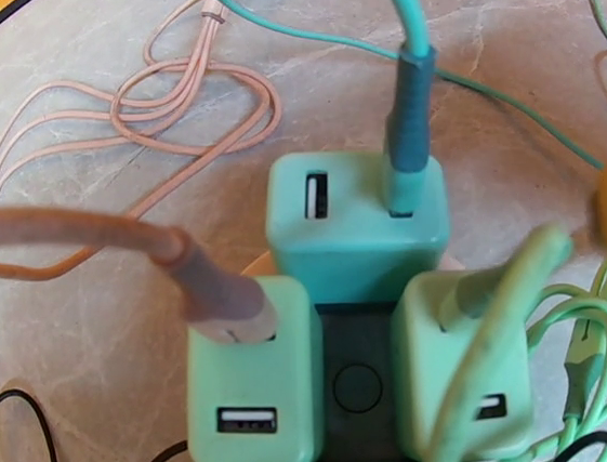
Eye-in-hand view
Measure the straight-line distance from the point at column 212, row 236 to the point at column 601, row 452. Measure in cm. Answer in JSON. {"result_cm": 17.8}
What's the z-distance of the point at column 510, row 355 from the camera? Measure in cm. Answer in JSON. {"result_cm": 8.2}
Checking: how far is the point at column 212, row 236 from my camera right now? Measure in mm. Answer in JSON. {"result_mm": 179}
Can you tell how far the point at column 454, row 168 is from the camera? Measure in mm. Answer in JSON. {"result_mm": 183}
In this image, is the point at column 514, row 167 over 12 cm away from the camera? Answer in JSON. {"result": true}
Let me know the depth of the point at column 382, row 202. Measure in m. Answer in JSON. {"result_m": 0.095}
